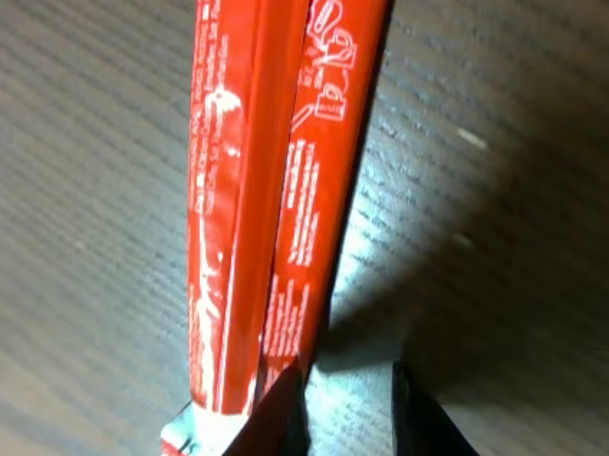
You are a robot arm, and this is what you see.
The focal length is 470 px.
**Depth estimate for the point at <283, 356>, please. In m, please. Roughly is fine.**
0.09 m.

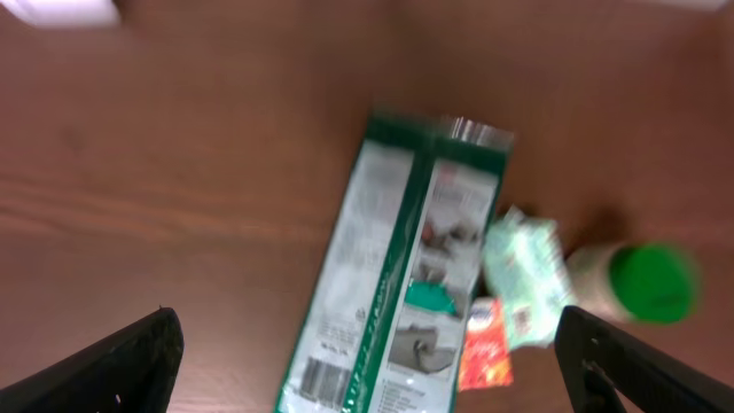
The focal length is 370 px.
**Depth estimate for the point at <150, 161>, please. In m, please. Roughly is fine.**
0.35 m.

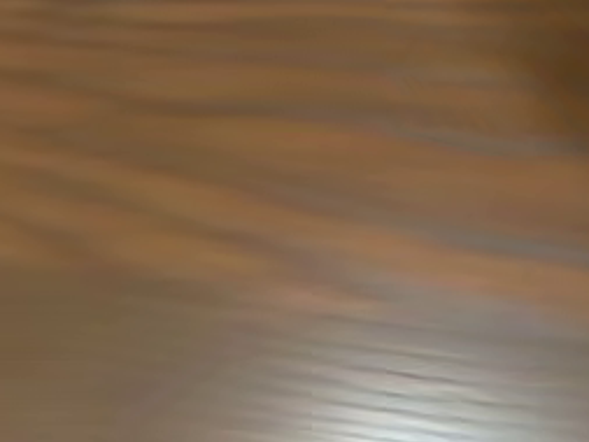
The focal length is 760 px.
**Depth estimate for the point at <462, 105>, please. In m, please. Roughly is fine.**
0.19 m.

